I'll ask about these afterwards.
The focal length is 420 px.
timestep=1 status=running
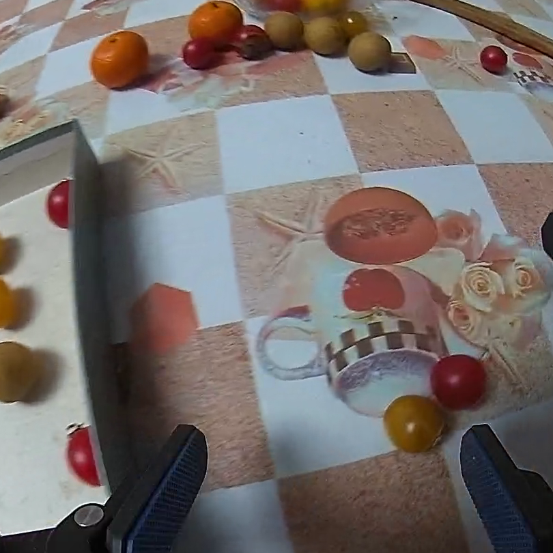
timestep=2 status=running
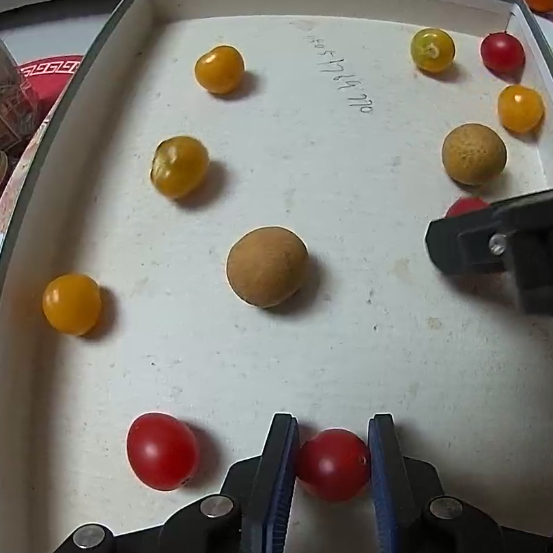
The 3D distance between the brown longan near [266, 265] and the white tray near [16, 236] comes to 9.0 centimeters.
